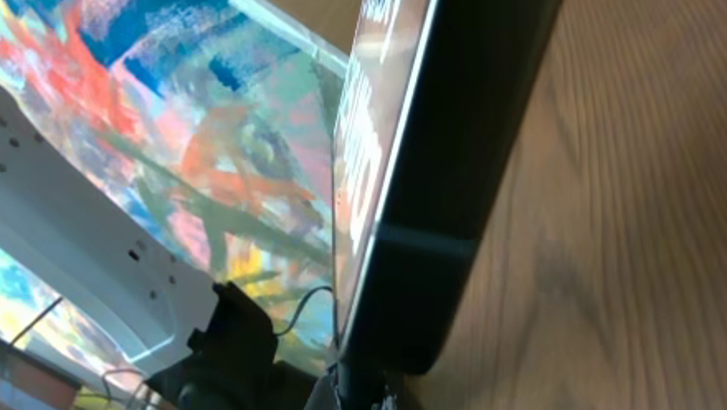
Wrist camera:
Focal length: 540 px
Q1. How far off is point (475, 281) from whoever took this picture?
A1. 40.6 cm

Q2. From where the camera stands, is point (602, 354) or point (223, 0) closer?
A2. Point (602, 354)

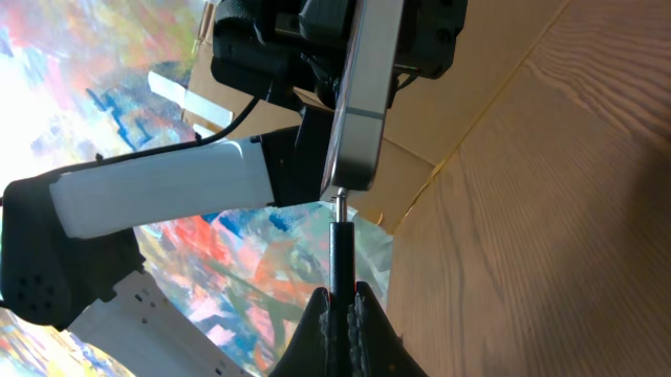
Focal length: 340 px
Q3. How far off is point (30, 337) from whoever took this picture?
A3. 164.1 cm

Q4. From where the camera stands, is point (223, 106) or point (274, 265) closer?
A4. Point (223, 106)

